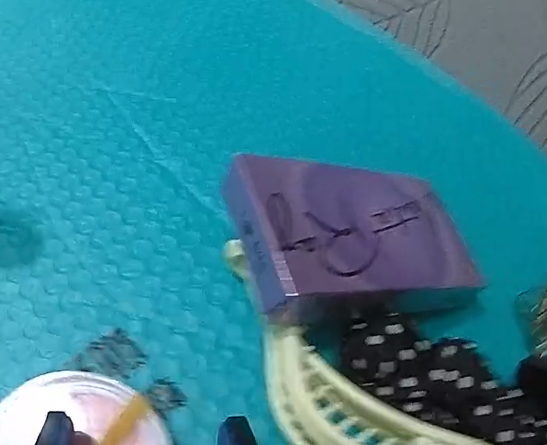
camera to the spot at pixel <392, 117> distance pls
225 millimetres
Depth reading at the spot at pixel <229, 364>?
140 millimetres
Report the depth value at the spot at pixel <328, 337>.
139 millimetres
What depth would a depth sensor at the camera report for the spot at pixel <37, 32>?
226 millimetres
